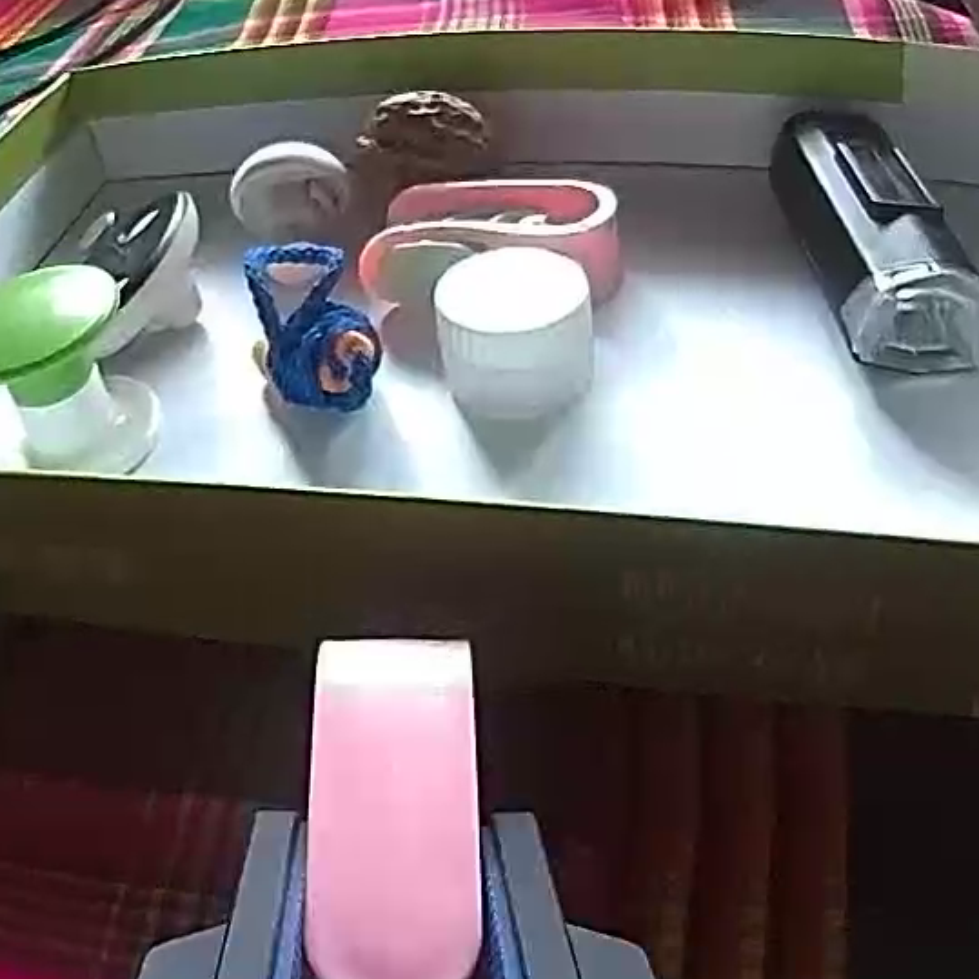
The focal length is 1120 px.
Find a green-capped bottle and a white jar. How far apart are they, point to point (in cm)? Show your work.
Green-capped bottle: at (48, 365), depth ≈ 17.8 cm
White jar: at (516, 329), depth ≈ 18.0 cm
Offset in the image plane ≈ 7.8 cm
Depth offset = 18.0 - 17.8 = 0.2 cm
Straight-line distance = sqrt(offset in the image plane^2 + depth offset^2) = sqrt(7.8^2 + 0.2^2) = 7.8 cm
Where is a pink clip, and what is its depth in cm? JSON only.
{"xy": [516, 224], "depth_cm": 20.2}
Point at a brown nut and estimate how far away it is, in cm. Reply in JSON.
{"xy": [427, 126], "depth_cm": 21.9}
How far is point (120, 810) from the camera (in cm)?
15.7
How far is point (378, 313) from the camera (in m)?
0.22
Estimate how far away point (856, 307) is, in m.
0.18
